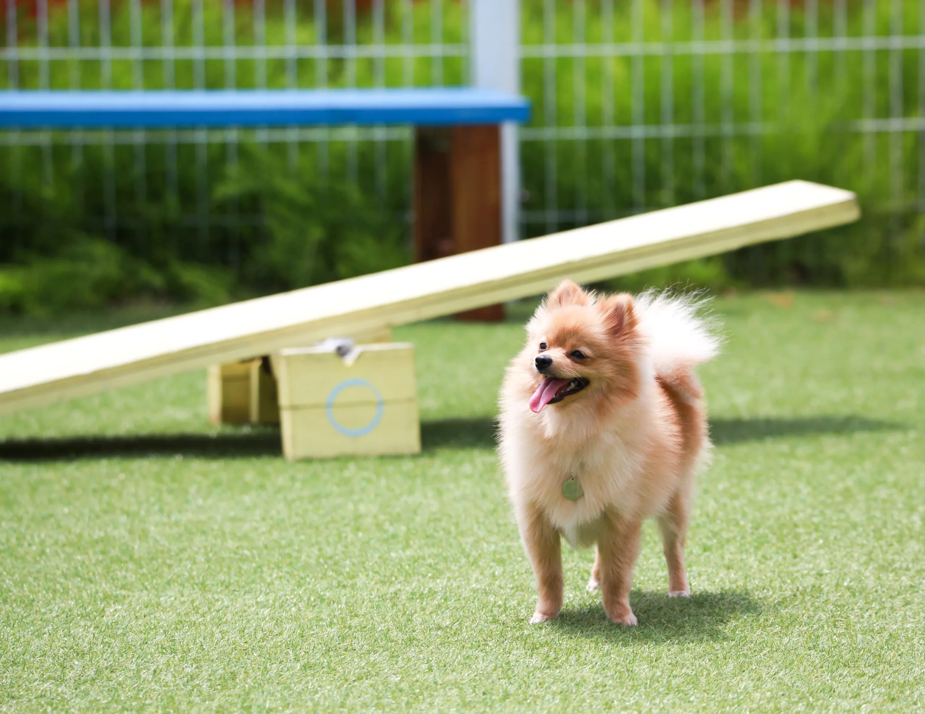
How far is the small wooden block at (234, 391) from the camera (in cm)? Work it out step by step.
Opposite edges: (236, 362), (236, 424)
True span ≈ 23.6 cm
Span in pixels = 424 − 362 = 62 px
Focal length ≈ 2440 px
Depth = focal length × true span / span in pixels = 2440 × 23.6 / 62 = 928.8 cm
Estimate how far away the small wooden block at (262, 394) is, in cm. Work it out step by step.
Opposite edges: (265, 356), (264, 424)
True span ≈ 25.4 cm
Span in pixels = √((265 − 264)² + (424 − 356)²) = 68 px
Depth = focal length × true span / span in pixels = 2440 × 25.4 / 68 = 911.4 cm
